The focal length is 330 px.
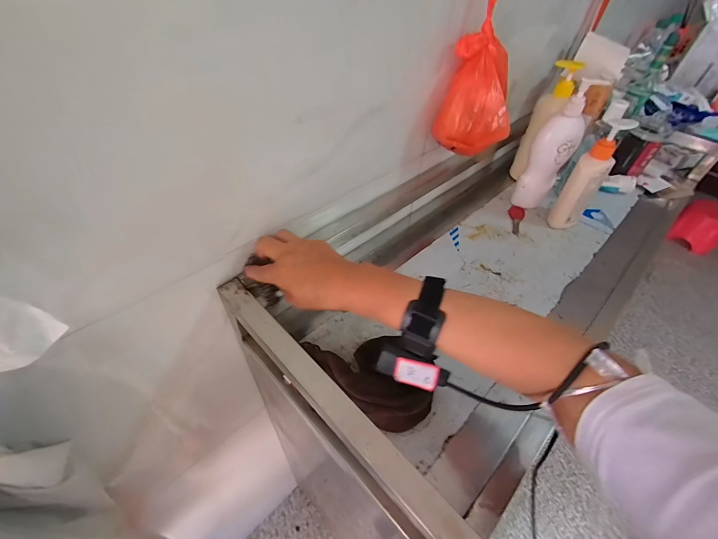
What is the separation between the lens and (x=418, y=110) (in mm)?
473

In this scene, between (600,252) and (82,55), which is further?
(600,252)

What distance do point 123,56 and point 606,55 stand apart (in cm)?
79.4

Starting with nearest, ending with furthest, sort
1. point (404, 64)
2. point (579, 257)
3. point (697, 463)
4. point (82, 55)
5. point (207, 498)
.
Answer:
point (697, 463)
point (82, 55)
point (404, 64)
point (579, 257)
point (207, 498)

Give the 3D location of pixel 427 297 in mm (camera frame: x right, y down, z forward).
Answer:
(64, 26, 309)

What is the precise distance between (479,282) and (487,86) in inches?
10.76

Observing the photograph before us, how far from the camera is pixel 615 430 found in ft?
0.709

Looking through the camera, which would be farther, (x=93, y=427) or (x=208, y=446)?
(x=208, y=446)

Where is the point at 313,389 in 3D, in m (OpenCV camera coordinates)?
(-0.042, 0.112, 0.309)

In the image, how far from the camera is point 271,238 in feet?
1.233

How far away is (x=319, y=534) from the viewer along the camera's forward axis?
1082mm

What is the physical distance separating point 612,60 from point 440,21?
44.9 centimetres

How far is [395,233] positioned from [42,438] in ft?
1.735

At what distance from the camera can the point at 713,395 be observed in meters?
1.427

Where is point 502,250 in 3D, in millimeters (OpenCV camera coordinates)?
(247, -33, 570)

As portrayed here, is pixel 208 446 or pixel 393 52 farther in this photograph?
pixel 208 446

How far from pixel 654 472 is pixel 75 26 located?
1.521 ft

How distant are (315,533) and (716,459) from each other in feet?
4.018

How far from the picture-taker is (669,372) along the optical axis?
152.3 cm

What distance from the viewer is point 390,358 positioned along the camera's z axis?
32.7 centimetres

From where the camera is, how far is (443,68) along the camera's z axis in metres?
0.454

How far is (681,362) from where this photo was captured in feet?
4.917

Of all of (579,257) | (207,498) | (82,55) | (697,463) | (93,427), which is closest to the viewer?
(697,463)
